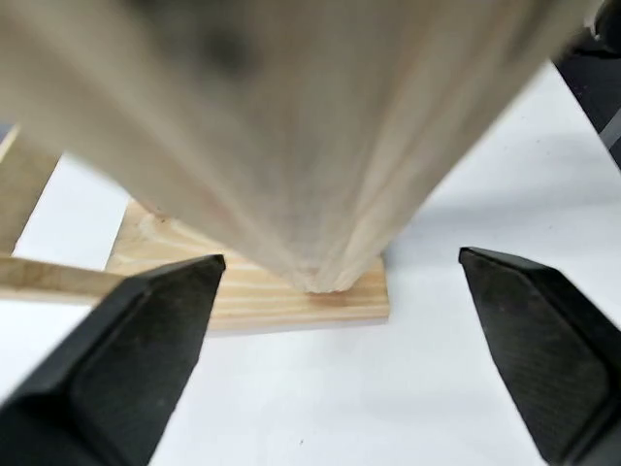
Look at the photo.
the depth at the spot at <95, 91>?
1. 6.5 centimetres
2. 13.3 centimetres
1
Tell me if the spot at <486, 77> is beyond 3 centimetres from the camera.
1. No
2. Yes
2
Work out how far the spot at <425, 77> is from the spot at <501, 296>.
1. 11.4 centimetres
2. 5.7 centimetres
2
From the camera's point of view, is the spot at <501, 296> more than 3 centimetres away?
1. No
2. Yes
2
